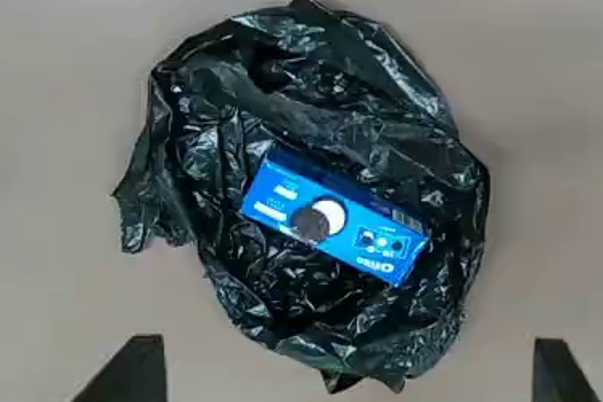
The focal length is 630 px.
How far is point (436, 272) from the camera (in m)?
0.631
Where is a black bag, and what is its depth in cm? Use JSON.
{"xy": [303, 76], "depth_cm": 53.0}
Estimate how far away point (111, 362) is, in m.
0.123
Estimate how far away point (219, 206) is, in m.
0.639
